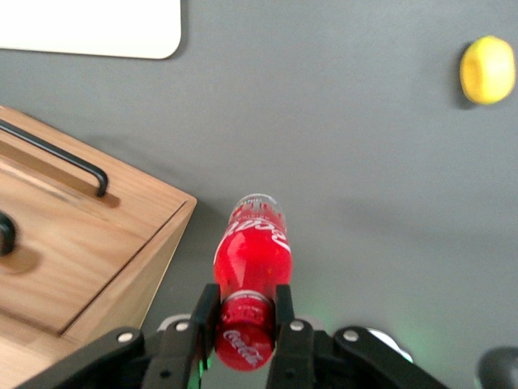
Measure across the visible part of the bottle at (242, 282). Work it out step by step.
Actual span ~ 4.4 cm
Endpoints: (215, 282), (289, 282)
Apparent span = 289 - 215 = 74 px
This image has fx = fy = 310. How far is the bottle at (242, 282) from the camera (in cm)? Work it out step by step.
Depth = focal length * actual span / apparent span = 310 * 4.4 / 74 = 18.4 cm
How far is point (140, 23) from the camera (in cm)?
43.0
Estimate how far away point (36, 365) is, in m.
0.211
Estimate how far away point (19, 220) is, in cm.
30.0
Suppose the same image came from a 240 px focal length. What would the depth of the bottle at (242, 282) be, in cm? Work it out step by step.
Depth = focal length * actual span / apparent span = 240 * 4.4 / 74 = 14.3 cm
